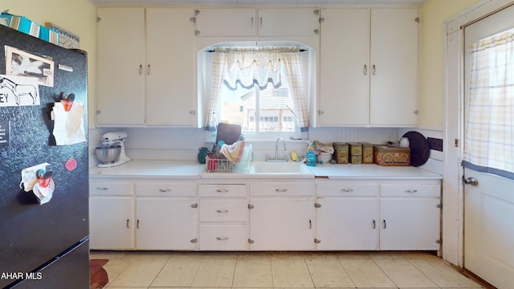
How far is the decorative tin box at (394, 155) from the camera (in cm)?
257.0
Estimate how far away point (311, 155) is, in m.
2.591
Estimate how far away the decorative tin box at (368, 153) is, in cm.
269.3
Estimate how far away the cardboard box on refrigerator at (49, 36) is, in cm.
123.2
